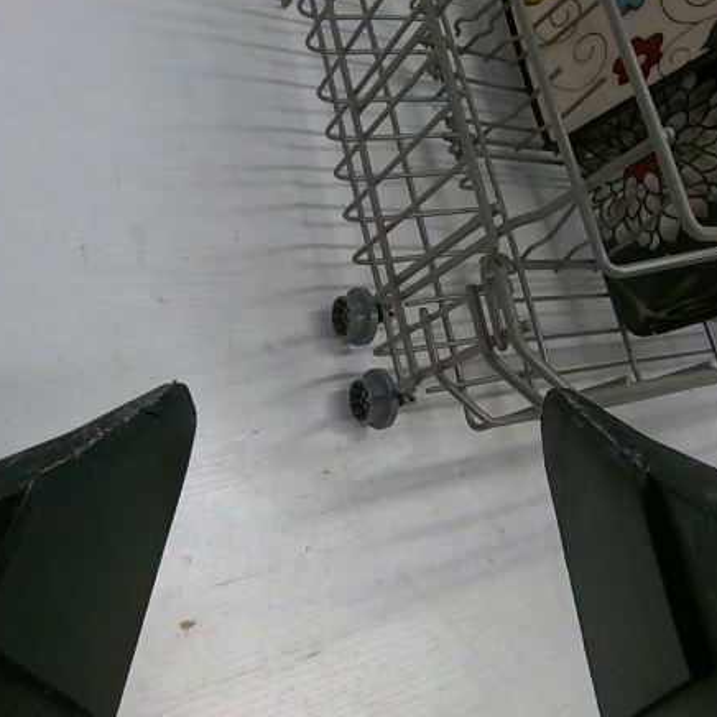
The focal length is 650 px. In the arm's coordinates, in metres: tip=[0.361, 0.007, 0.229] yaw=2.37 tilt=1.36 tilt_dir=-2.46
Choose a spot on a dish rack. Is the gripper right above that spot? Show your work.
Dish rack: pixel (438, 150)
Where the gripper would land: (167, 524)
Offset right in the image ≈ 0.150 m
Offset up in the image ≈ 0.279 m
Image right, in the arm's axes = (cos(yaw), sin(yaw)) = (cos(2.37), sin(2.37)) = (-0.717, 0.697)
Image up, in the arm's axes = (-sin(yaw), cos(yaw)) = (-0.697, -0.717)
Move = offset right * image right + offset up * image up = 0.150 * (-0.717, 0.697) + 0.279 * (-0.697, -0.717) = (-0.302, -0.095) m
Goal = tip + move = (0.361, 0.007) + (-0.302, -0.095) = (0.059, -0.088) m
Length of the move = sqrt((-0.302)^2 + (-0.095)^2) = 0.317 m
Lined up (within 0.02 m)? 0.317 >= 0.02, so no
